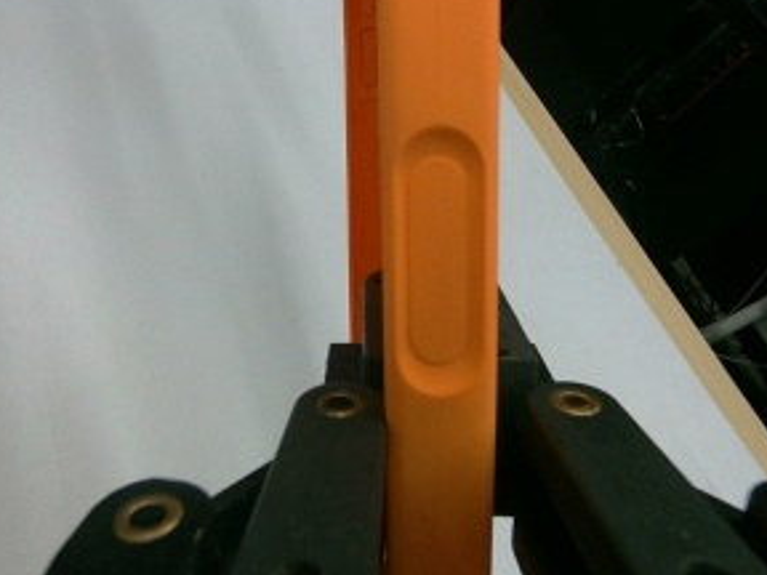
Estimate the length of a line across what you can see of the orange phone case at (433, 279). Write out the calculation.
Physical size ≈ 1.2 cm
Edge pixels: (384, 279), (494, 279)
Size in the image = 494 − 384 = 110 px
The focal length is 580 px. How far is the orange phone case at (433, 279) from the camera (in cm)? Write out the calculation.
Depth = focal length × physical size / size in the image = 580 × 1.2 / 110 = 6.3 cm
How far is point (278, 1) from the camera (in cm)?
38.1
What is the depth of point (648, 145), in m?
1.907
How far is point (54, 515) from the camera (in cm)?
16.3
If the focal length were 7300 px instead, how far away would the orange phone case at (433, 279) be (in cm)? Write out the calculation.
Depth = focal length × physical size / size in the image = 7300 × 1.2 / 110 = 79.6 cm
